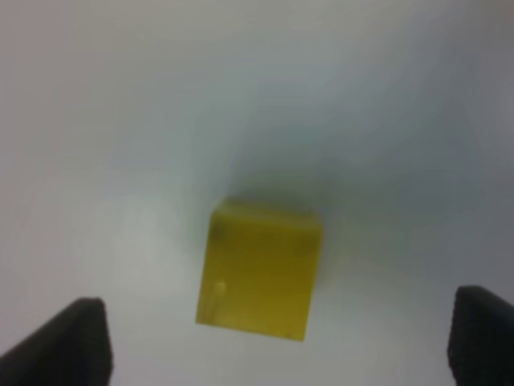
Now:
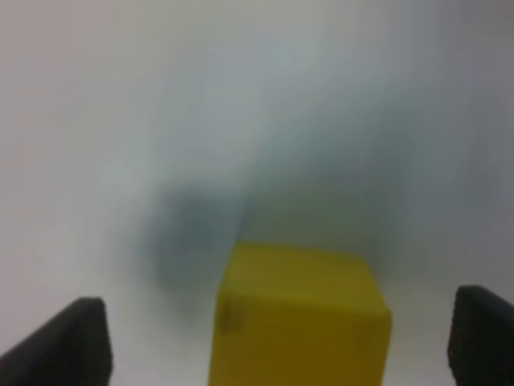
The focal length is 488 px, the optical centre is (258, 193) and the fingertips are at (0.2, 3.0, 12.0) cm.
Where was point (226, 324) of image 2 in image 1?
[215, 235]
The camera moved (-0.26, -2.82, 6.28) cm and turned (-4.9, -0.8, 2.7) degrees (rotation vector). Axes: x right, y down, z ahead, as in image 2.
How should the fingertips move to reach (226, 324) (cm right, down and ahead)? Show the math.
Same point in image 1: (215, 235)
Lens distortion: small
Corrected for the turn = (215, 235) rotated by (4.9, 0.8, -2.7) degrees = (223, 195)
Shift in y = 195 - 324 = -129 px
Pixels from centre = 195 - 193 = 2 px
Depth = (focal length · move down - pixels from centre · move ahead) / shift = (488 · (-2.82) - 2 · 6.28) / (-129) = (-1376.16 - 12.56) / (-129) = -1388.72 / (-129) = 10.8 cm
Right of the camera = (x - centre x) · depth / focal length = (226 - 258) · 10.8 / 488 = -0.7 cm
Down from the camera = (y - centre y) · depth / focal length = (324 - 193) · 10.8 / 488 = 2.9 cm
Offset = (right, down, depth) - fingertips = (-0.7, 2.9, 10.8) - (0.2, 3.0, 12.0) = (-0.9, -0.1, -1.2) cm
Between the fingers? yes
